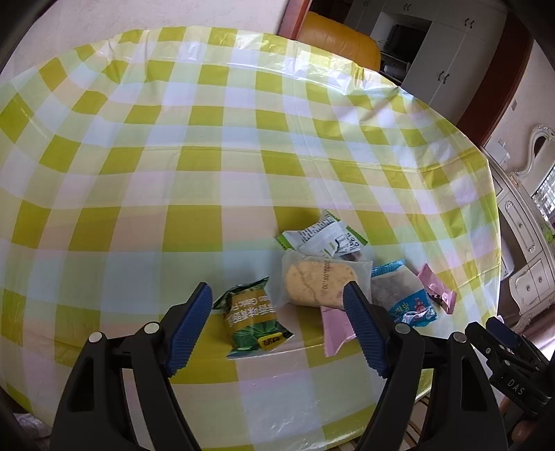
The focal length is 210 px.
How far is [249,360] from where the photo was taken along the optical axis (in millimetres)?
138

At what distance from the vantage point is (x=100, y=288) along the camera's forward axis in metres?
0.13

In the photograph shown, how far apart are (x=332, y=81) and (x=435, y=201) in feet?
1.15

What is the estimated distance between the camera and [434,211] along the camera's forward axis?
33.0 cm

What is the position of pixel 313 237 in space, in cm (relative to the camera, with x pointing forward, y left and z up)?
(19.0, -3.1, -0.6)

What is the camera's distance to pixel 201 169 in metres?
0.24

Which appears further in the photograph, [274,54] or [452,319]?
[274,54]

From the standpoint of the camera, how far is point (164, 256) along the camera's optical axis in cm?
16.6

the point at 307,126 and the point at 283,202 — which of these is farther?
the point at 307,126

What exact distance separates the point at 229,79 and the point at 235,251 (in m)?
0.34

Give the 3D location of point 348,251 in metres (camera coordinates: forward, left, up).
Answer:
(0.197, -0.067, -0.019)

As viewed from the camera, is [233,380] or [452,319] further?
[452,319]

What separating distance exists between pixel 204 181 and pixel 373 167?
0.937 feet

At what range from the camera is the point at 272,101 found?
35.2cm

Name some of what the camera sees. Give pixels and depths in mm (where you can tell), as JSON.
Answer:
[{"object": "blue packet", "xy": [406, 295], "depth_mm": 158}, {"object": "white-green packet", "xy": [326, 239], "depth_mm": 187}, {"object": "clear-wrapped yellow cake", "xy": [319, 283]}, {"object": "green packet", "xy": [253, 318], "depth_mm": 143}, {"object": "checked table", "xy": [194, 166], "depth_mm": 239}, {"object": "pink wrapper", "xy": [334, 329], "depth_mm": 133}]

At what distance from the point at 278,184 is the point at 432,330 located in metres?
0.27

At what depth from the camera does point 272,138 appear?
31.4 centimetres

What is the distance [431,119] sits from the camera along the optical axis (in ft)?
1.24
